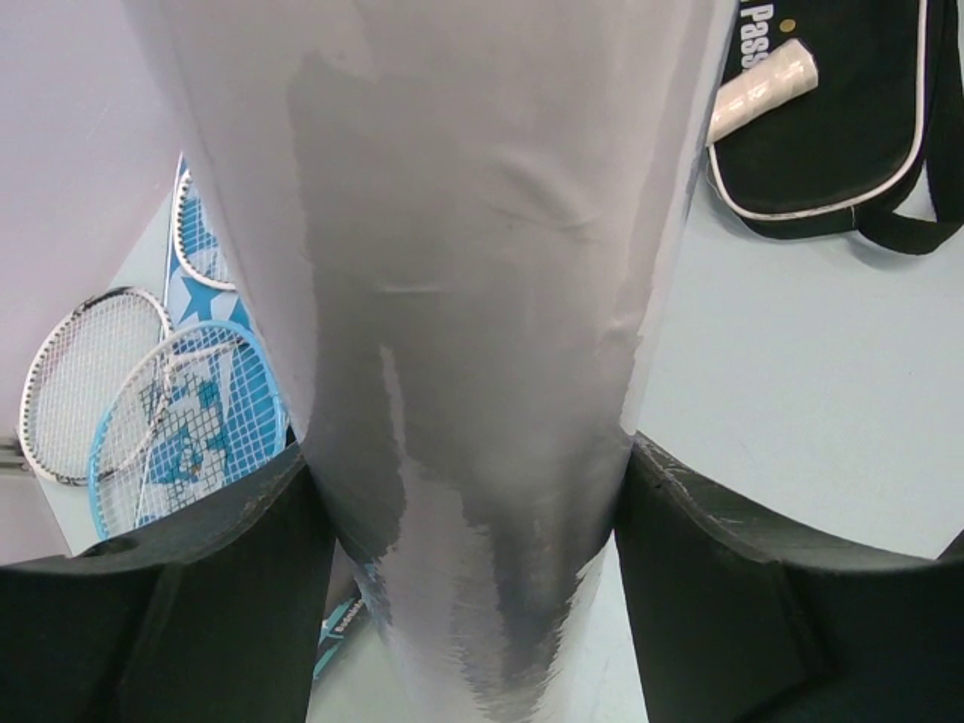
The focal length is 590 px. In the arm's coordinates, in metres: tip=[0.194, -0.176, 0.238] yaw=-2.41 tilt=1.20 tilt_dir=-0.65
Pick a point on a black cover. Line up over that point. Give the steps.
Black cover: at (838, 142)
Going straight down, the gripper lands at: (479, 436)
Offset right in the picture: about 0.120 m
Offset up in the picture: about 0.184 m
Picture right, in the arm's axes = (cos(yaw), sin(yaw)) = (cos(-2.41), sin(-2.41)) = (-0.744, -0.668)
Picture up, in the arm's axes = (-sin(yaw), cos(yaw)) = (0.668, -0.744)
Move = offset right * picture right + offset up * picture up = 0.120 * (-0.744, -0.668) + 0.184 * (0.668, -0.744) = (0.034, -0.217) m
New position = tip + move = (0.194, -0.176) + (0.034, -0.217) = (0.228, -0.393) m
Distance to move = sqrt(0.034^2 + (-0.217)^2) = 0.220 m
Already lined up (within 0.02 m)? 0.220 >= 0.02, so no
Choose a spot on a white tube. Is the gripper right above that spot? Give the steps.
White tube: at (446, 184)
Going straight down, the gripper lands at: (479, 436)
Offset right in the picture: about 0.038 m (measured parallel to the ground, though from here the point appears left of the landing spot)
Offset up in the picture: about 0.013 m
Picture right, in the arm's axes = (cos(yaw), sin(yaw)) = (cos(-2.41), sin(-2.41)) = (-0.744, -0.668)
Picture up, in the arm's axes = (-sin(yaw), cos(yaw)) = (0.668, -0.744)
Move = offset right * picture right + offset up * picture up = 0.038 * (-0.744, -0.668) + 0.013 * (0.668, -0.744) = (-0.020, -0.035) m
New position = tip + move = (0.194, -0.176) + (-0.020, -0.035) = (0.174, -0.211) m
Distance to move = sqrt((-0.020)^2 + (-0.035)^2) = 0.040 m
Lined up (within 0.02 m)? 0.040 >= 0.02, so no
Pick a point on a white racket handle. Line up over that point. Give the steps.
White racket handle: at (785, 76)
Going straight down, the gripper lands at: (479, 436)
Offset right in the picture: about 0.099 m
Offset up in the picture: about 0.223 m
Picture right, in the arm's axes = (cos(yaw), sin(yaw)) = (cos(-2.41), sin(-2.41)) = (-0.744, -0.668)
Picture up, in the arm's axes = (-sin(yaw), cos(yaw)) = (0.668, -0.744)
Move = offset right * picture right + offset up * picture up = 0.099 * (-0.744, -0.668) + 0.223 * (0.668, -0.744) = (0.075, -0.232) m
New position = tip + move = (0.194, -0.176) + (0.075, -0.232) = (0.269, -0.408) m
Distance to move = sqrt(0.075^2 + (-0.232)^2) = 0.244 m
Already lined up (within 0.02 m)? 0.244 >= 0.02, so no
